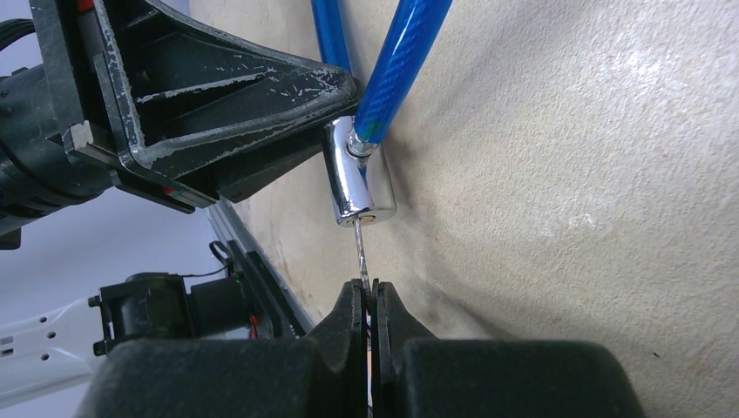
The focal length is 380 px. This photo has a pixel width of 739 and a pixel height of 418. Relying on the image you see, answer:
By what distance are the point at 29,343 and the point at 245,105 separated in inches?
13.53

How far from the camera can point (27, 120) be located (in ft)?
0.472

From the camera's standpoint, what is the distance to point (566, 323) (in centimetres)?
10.7

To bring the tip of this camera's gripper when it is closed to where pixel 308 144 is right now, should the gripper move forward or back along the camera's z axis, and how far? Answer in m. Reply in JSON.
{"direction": "forward", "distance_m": 0.020}

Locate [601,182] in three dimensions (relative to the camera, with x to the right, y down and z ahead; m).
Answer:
(0.055, -0.008, 0.092)

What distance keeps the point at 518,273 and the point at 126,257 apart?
2.313 ft

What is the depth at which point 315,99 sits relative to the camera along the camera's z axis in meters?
0.144

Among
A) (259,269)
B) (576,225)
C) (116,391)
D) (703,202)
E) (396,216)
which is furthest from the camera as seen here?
(259,269)

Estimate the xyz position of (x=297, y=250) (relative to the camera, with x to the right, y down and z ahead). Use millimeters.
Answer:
(-62, 29, 300)

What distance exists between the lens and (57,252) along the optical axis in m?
0.583

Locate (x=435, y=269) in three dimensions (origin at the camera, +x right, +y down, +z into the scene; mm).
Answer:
(24, 22, 154)

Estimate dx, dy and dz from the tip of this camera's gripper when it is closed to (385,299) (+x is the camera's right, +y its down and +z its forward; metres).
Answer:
(0.005, 0.000, -0.032)

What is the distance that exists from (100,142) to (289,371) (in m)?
0.130

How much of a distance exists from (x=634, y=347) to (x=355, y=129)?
0.333 ft

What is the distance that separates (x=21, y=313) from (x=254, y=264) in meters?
0.464

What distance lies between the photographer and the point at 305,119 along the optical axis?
0.481 feet

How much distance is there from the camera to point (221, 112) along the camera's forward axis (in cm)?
14.5

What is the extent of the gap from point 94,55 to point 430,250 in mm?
149

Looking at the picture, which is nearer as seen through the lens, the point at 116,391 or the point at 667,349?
the point at 116,391

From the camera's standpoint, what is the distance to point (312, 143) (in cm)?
16.8

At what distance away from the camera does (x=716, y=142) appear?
0.072 m

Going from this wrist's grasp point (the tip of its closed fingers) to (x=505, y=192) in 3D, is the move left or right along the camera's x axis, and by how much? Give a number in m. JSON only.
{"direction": "right", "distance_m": 0.042}

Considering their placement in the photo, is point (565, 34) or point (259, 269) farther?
point (259, 269)

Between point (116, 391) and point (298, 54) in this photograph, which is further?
point (298, 54)

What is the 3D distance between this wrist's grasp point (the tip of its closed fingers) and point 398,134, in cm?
6.2

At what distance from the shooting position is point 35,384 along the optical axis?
0.329m

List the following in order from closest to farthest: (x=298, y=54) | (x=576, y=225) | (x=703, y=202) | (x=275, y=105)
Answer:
(x=703, y=202) < (x=576, y=225) < (x=275, y=105) < (x=298, y=54)
